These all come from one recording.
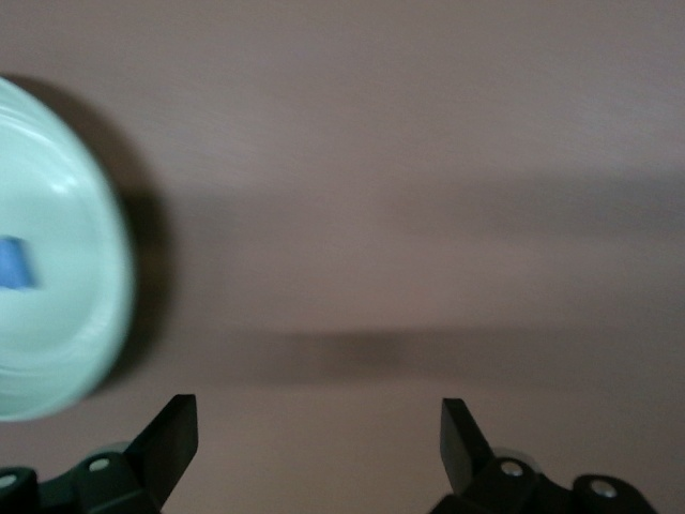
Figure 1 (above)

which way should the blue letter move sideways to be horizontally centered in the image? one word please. right
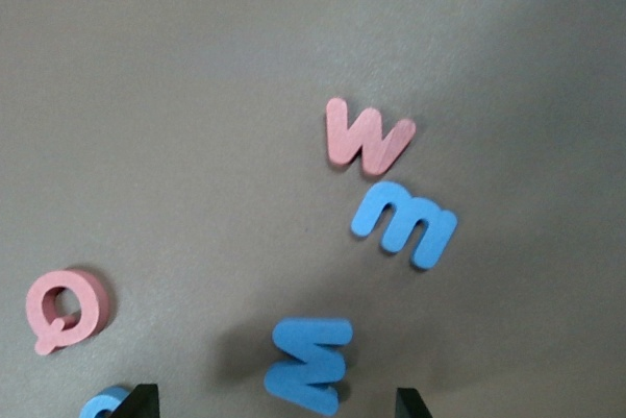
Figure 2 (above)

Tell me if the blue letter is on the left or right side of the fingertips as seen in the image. right
